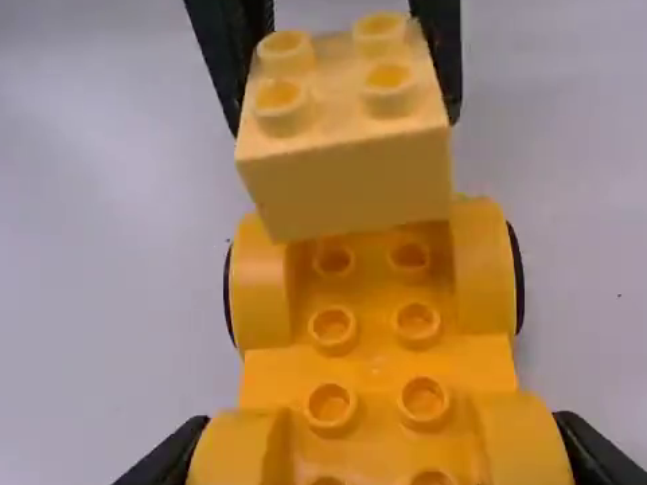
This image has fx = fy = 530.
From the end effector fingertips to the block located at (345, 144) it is 5 centimeters.
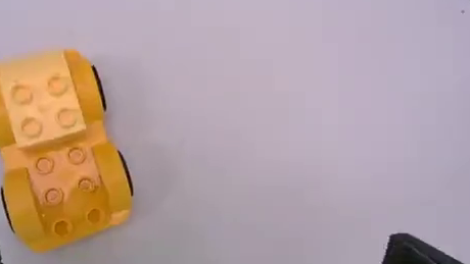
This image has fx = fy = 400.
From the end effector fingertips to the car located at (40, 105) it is 12 centimeters.
